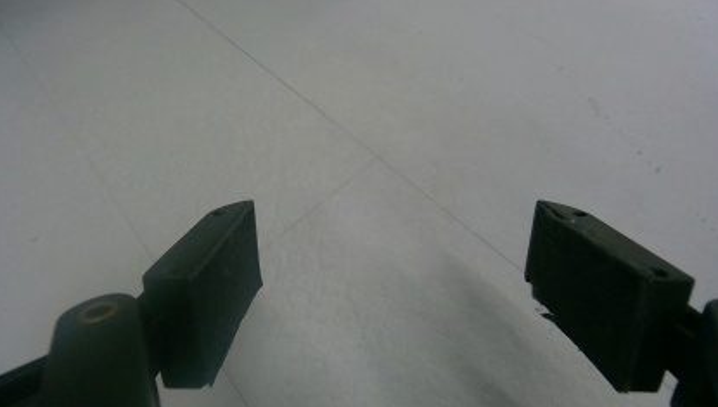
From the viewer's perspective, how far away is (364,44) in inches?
7.85

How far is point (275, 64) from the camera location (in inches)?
7.70

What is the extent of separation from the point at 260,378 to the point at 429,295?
6.2 cm

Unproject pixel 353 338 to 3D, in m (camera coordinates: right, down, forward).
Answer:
(-0.002, 0.045, 0.124)

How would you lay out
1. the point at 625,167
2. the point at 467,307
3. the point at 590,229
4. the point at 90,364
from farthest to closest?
the point at 625,167, the point at 467,307, the point at 590,229, the point at 90,364

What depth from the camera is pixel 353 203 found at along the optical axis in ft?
0.494

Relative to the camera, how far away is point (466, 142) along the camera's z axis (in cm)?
16.2

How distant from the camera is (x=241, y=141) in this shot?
0.171m

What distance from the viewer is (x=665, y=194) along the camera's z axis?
0.469 feet

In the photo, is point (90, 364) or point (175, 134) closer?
point (90, 364)

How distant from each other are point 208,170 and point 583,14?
0.684 feet

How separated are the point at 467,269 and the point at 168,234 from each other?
0.380 feet

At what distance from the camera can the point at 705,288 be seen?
0.125 m

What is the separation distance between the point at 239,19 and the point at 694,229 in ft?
0.785

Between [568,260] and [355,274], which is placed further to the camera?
[355,274]

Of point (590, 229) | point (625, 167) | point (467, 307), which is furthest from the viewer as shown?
point (625, 167)

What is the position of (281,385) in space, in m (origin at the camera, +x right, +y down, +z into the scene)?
(-0.025, 0.057, 0.118)

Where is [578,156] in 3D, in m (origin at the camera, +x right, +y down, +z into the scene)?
(0.091, -0.019, 0.154)

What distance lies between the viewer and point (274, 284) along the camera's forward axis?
135 mm

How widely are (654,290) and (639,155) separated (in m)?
0.118

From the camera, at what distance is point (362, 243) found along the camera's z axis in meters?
0.141

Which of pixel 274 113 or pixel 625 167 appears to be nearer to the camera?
pixel 625 167

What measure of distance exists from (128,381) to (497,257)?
11.8 cm
